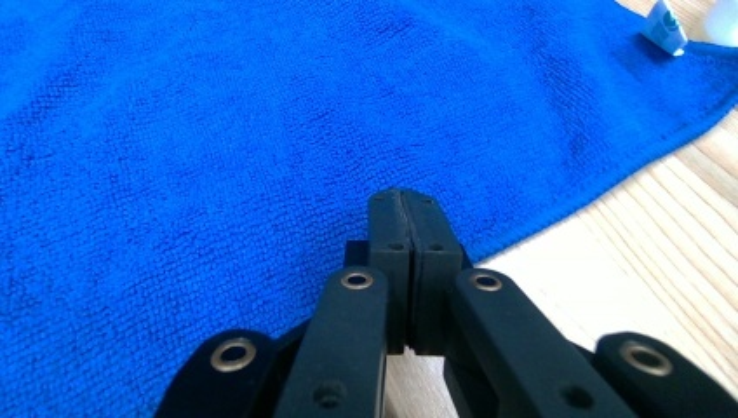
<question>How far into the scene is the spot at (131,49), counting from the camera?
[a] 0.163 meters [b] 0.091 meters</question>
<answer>[a]</answer>
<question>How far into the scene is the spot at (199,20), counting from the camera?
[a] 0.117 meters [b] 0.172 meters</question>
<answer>[b]</answer>
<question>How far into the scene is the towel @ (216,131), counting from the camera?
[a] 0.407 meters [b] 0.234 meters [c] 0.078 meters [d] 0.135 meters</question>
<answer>[d]</answer>
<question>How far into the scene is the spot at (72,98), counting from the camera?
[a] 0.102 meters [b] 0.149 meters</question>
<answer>[b]</answer>
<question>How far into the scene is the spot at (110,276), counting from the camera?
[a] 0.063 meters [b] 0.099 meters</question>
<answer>[b]</answer>
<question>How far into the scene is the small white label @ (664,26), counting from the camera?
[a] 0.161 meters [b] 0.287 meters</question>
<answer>[a]</answer>
